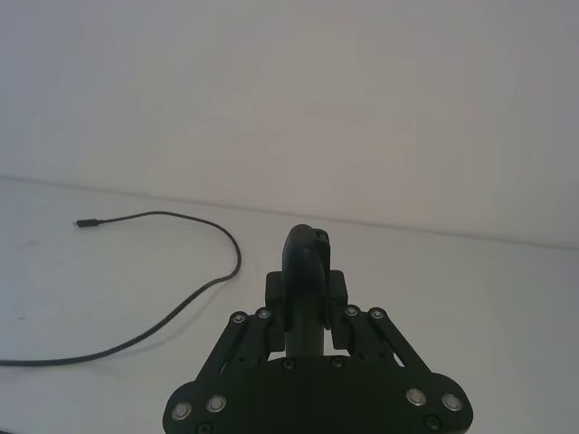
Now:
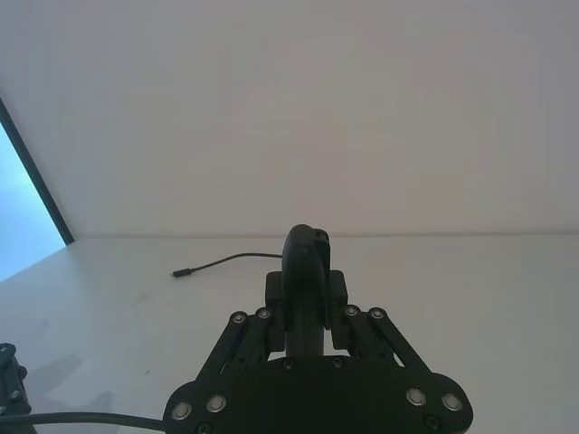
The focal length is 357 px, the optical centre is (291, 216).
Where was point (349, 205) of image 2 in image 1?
[275, 180]
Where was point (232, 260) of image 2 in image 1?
[147, 218]
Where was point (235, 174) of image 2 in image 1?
[163, 129]
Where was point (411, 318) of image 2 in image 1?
hidden
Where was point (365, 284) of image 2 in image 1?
[279, 254]
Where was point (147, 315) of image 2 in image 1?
[39, 261]
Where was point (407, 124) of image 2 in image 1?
[342, 108]
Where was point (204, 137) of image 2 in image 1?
[133, 82]
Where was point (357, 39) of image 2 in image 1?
[308, 13]
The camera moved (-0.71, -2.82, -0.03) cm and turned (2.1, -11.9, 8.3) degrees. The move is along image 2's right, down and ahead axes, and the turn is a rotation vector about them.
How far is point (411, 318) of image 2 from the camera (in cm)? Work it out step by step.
In image 1: hidden, so can't triangulate
Depth ≈ 42.2 cm
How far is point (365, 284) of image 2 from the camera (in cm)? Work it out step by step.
In image 1: (279, 254)
Lens distortion: small
Corrected for the turn = (279, 254) rotated by (-2.1, 11.9, -8.3) degrees = (360, 264)
Shift in y = 264 − 284 = -20 px
Pixels from centre = 264 − 216 = 48 px
Depth = (focal length × move down − pixels from centre × move ahead) ÷ shift = (357 × (-2.82) − 48 × (-0.03)) ÷ (-20) = (-1006.74 − (-1.44)) ÷ (-20) = -1005.3 ÷ (-20) = 50.3 cm
